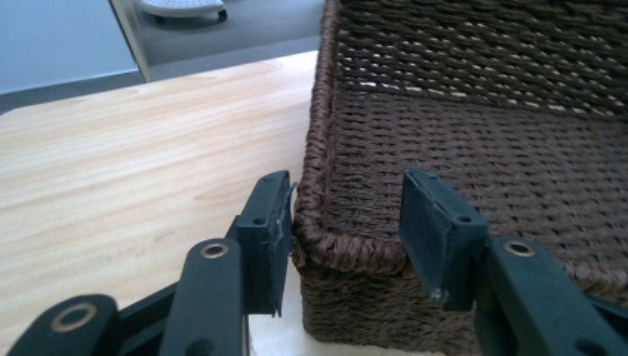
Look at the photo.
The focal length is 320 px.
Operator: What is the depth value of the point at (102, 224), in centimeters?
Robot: 23.8 centimeters or so.
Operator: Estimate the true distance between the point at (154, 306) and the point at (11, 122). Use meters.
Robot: It's about 0.362 meters.
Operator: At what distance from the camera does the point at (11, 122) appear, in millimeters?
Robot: Around 306 millimeters.
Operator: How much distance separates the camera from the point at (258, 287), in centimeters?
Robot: Around 7.7 centimeters.
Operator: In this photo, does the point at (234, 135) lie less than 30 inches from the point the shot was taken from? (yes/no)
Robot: yes
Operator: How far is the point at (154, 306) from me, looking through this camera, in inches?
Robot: Roughly 2.5 inches.
